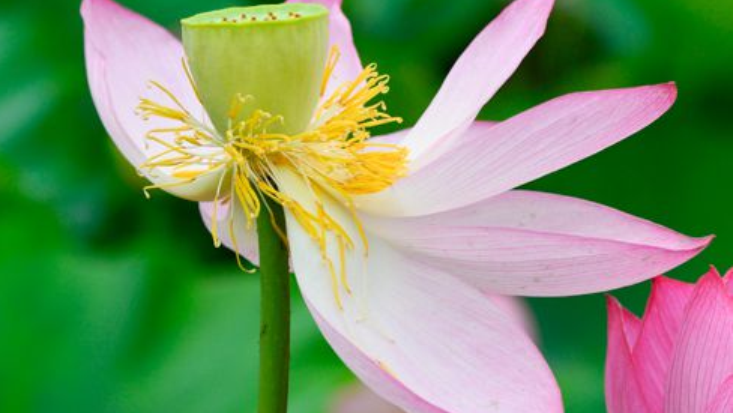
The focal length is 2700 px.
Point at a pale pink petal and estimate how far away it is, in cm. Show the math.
Pixel: (541, 244)
Edges: (370, 226), (697, 253)
Apparent size = √((697 − 370)² + (253 − 226)²) = 328 px
Actual size ≈ 8.4 cm
Distance from the camera = focal length × actual size / apparent size = 2700 × 8.4 / 328 = 69.1 cm
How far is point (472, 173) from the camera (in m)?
0.690
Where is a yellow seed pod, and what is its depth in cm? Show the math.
Pixel: (259, 62)
Edges: (187, 60), (325, 65)
Apparent size = √((325 − 187)² + (65 − 60)²) = 138 px
Actual size ≈ 3.5 cm
Distance from the camera = focal length × actual size / apparent size = 2700 × 3.5 / 138 = 68.5 cm
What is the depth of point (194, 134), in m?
0.713
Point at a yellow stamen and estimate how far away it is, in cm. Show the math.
Pixel: (280, 152)
Edges: (147, 143), (406, 167)
Apparent size = √((406 − 147)² + (167 − 143)²) = 260 px
Actual size ≈ 6.8 cm
Distance from the camera = focal length × actual size / apparent size = 2700 × 6.8 / 260 = 70.6 cm
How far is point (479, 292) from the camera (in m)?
0.701
